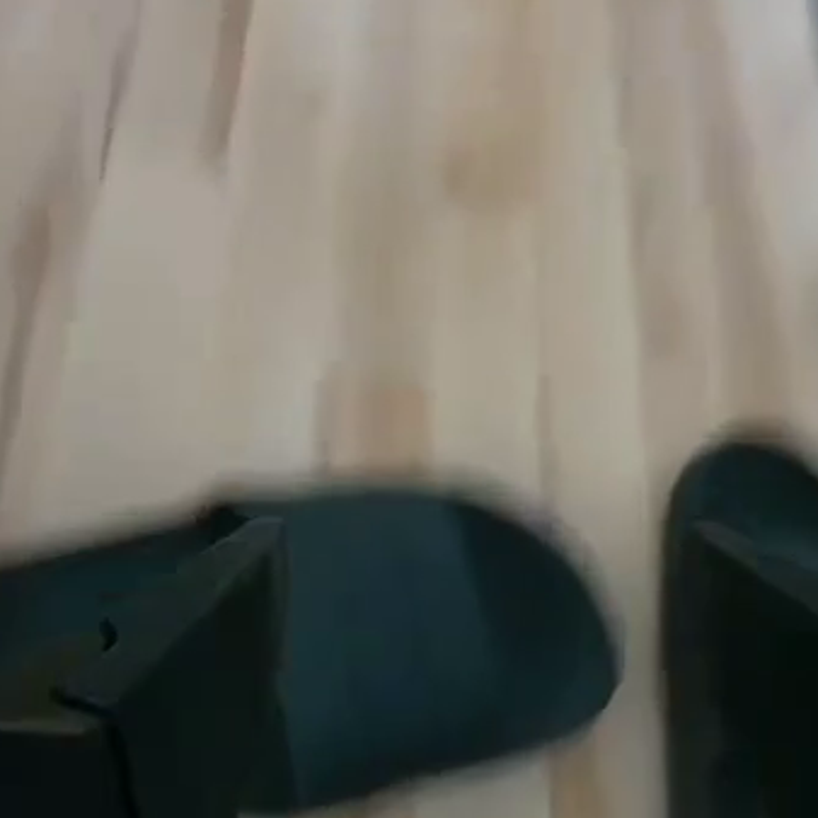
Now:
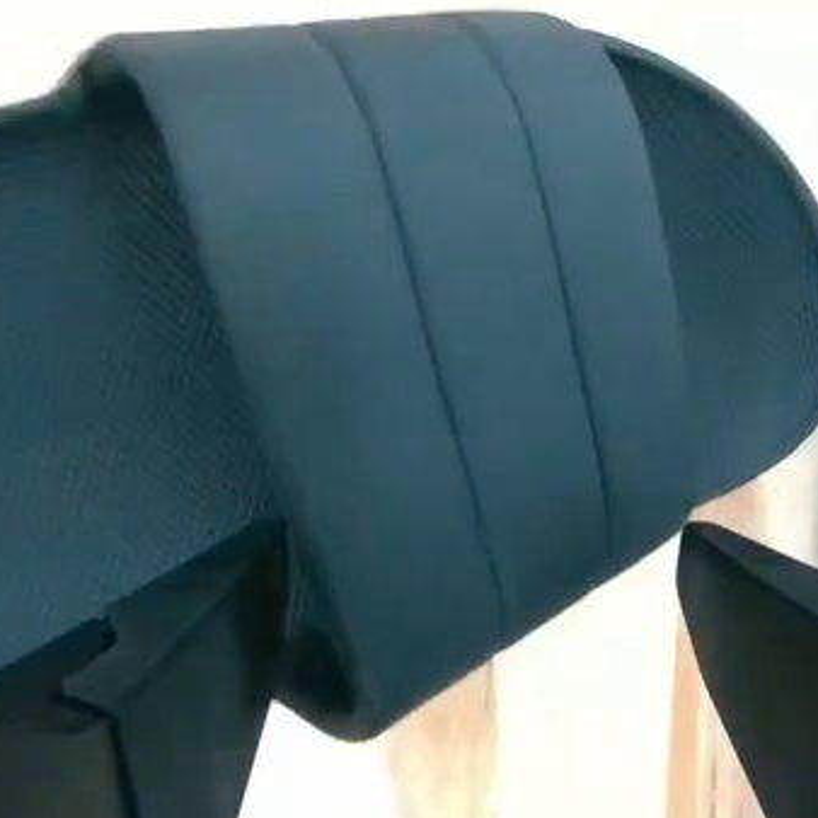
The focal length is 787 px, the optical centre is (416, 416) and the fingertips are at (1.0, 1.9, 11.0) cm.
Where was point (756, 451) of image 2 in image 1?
[561, 722]
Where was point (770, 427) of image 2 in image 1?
[572, 710]
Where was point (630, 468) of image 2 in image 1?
[447, 703]
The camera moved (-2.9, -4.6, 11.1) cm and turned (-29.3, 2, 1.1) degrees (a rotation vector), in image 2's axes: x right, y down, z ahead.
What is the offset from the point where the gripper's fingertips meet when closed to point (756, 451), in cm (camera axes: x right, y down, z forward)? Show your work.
Same point in image 1: (561, 722)
Lens distortion: small
Corrected for the turn = (561, 722) rotated by (29.3, -2, -1.1) degrees = (526, 302)
Disparity in x = 526 - 756 = -230 px
Pixels from centre = 526 - 416 = 110 px
Depth = (focal length × move right - pixels from centre × move ahead) / disparity = (787 × (-2.9) - 110 × 11.1) / (-230) = (-2282.3 - 1221) / (-230) = -3503.3 / (-230) = 15.2 cm
Right of the camera = (x - centre x) × depth / focal length = (756 - 416) × 15.2 / 787 = 6.6 cm
Down from the camera = (y - centre y) × depth / focal length = (451 - 416) × 15.2 / 787 = 0.7 cm
Offset = (right, down, depth) - fingertips = (6.6, 0.7, 15.2) - (1.0, 1.9, 11.0) = (5.6, -1.2, 4.2) cm
Would closing now pinch that exact spot? no
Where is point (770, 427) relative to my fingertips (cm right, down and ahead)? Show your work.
Same point in image 1: (572, 710)
Lens distortion: small
Corrected for the turn = (572, 710) rotated by (29.3, -2, -1.1) degrees = (537, 291)
Disparity in x = 537 - 770 = -233 px
Pixels from centre = 537 - 416 = 121 px
Depth = (focal length × move right - pixels from centre × move ahead) / disparity = (787 × (-2.9) - 121 × 11.1) / (-233) = (-2282.3 - 1343.1) / (-233) = -3625.4 / (-233) = 15.6 cm
Right of the camera = (x - centre x) × depth / focal length = (770 - 416) × 15.6 / 787 = 7.0 cm
Down from the camera = (y - centre y) × depth / focal length = (427 - 416) × 15.6 / 787 = 0.2 cm
Offset = (right, down, depth) - fingertips = (7.0, 0.2, 15.6) - (1.0, 1.9, 11.0) = (6.0, -1.7, 4.6) cm
Would closing now pinch that exact spot? no
